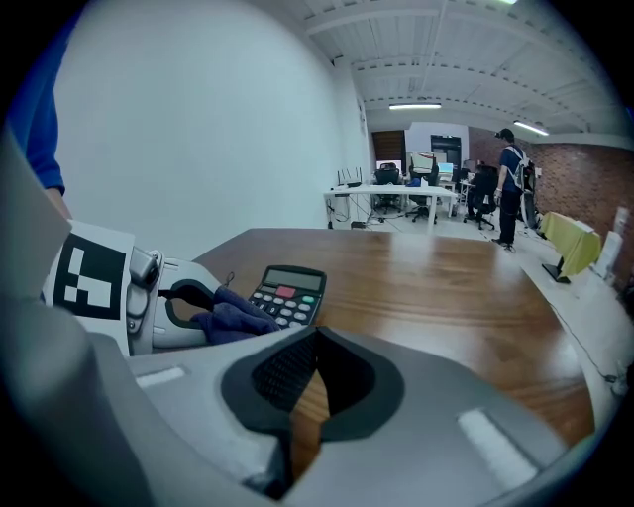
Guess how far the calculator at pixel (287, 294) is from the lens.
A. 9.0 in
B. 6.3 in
A.
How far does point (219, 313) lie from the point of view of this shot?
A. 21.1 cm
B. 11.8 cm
B.
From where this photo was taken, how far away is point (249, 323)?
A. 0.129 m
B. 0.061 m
A.
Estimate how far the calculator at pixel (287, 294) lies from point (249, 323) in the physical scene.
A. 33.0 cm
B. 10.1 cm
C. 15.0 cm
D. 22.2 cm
B.
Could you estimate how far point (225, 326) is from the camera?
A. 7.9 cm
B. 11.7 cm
B.
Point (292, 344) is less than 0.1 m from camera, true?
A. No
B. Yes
B.
